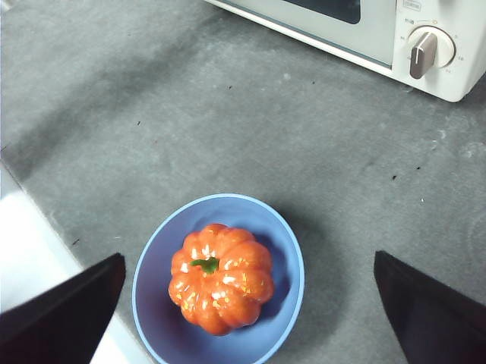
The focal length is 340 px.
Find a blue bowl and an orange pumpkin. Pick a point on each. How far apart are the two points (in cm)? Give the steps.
Blue bowl: pixel (175, 341), depth ≈ 26.3 cm
Orange pumpkin: pixel (222, 283), depth ≈ 24.8 cm
Difference in the image plane ≈ 6.1 cm
Depth difference = 26.3 − 24.8 = 1.5 cm
Total distance = √(difference in the image plane² + depth difference²) = √(6.1² + 1.5²) = 6.3 cm
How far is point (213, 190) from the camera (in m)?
0.354
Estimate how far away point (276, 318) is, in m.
0.270
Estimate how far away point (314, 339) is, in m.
0.268
